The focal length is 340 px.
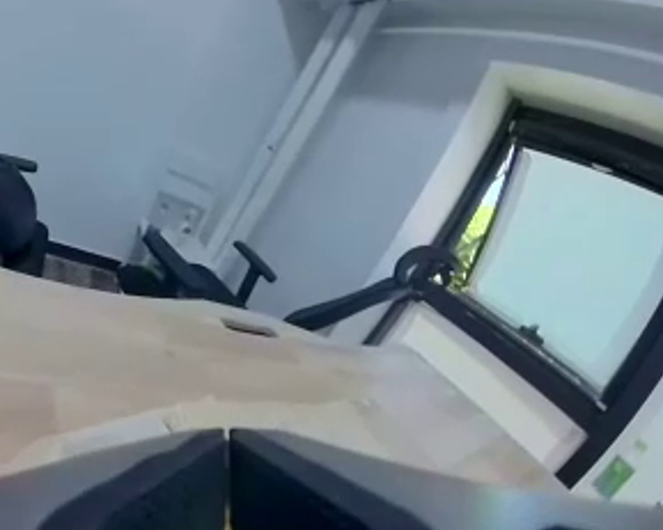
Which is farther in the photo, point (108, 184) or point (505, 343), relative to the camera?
point (108, 184)

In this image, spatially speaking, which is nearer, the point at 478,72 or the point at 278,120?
the point at 478,72

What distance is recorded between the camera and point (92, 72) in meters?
1.20

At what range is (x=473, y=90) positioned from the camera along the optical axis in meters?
1.29

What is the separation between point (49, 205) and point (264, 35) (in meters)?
1.47

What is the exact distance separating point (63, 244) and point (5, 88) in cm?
84.4

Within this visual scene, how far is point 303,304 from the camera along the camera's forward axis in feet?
5.04

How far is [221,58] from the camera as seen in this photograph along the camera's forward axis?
5.170ft

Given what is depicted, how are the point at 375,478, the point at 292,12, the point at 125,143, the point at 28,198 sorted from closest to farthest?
the point at 375,478, the point at 28,198, the point at 125,143, the point at 292,12

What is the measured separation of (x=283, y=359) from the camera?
0.52 m

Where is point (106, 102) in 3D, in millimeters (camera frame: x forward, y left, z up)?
(1296, 1013, 796)

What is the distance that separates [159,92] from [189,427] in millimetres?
1701

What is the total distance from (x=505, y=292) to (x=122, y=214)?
6.309ft

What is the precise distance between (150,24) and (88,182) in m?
0.85

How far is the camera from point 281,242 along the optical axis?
174.9 centimetres

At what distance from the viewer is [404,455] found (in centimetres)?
47.1

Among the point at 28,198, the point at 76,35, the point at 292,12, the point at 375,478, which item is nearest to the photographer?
the point at 375,478

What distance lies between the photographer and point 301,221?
1696 mm

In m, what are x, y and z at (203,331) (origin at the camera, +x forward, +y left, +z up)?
(0.446, 0.173, -0.094)

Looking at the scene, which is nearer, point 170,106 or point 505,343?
point 505,343

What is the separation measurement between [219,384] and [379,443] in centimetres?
24.1

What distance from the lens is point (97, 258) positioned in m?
1.59

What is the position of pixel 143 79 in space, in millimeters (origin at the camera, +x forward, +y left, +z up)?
(1367, 853, 921)
